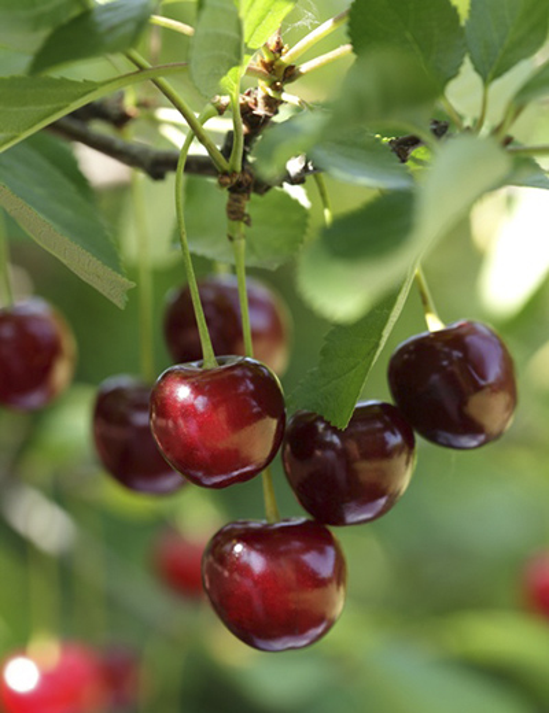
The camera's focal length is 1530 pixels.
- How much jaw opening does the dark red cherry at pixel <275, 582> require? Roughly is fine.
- 20 mm
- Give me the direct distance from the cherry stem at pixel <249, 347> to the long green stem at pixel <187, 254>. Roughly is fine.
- 20 mm
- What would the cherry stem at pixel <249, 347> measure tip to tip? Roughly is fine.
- 47 mm
